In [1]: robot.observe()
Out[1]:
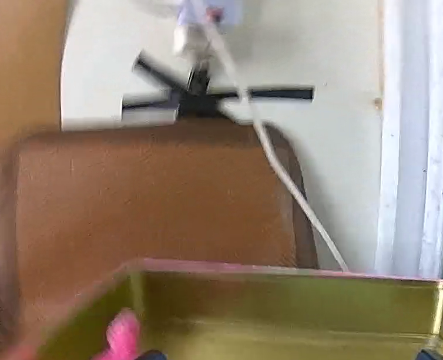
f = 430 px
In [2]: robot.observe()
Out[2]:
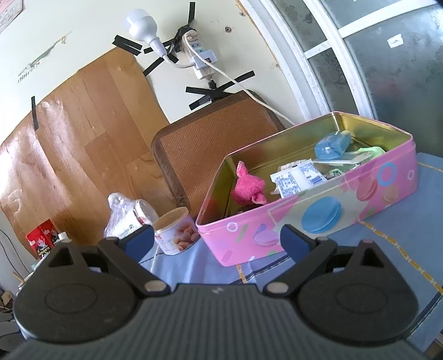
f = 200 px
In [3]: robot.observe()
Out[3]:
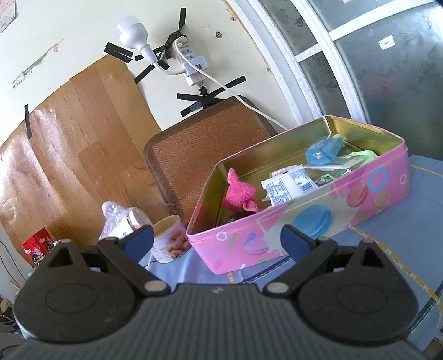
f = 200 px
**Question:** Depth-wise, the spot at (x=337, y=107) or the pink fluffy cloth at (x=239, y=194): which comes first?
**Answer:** the pink fluffy cloth at (x=239, y=194)

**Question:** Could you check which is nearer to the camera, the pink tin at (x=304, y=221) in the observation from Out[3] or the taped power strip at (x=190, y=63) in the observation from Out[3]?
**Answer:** the pink tin

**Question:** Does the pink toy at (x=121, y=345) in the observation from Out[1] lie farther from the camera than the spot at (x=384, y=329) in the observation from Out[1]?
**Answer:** no

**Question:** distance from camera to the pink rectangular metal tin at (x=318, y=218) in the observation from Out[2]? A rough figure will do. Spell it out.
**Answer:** eight inches

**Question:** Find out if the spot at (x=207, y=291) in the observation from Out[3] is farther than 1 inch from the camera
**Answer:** yes

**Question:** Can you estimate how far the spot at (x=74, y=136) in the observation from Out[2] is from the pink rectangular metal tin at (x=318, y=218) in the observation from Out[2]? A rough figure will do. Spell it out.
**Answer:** twenty-six inches

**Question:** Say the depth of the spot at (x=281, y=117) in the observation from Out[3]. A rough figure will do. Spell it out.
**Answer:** twenty-five inches

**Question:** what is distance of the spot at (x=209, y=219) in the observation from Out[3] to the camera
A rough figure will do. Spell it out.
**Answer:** thirteen inches

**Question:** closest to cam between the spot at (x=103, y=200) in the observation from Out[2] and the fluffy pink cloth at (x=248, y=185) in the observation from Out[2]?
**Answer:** the fluffy pink cloth at (x=248, y=185) in the observation from Out[2]

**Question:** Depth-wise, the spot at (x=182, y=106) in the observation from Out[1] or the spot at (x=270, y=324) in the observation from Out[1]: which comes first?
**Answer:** the spot at (x=270, y=324) in the observation from Out[1]

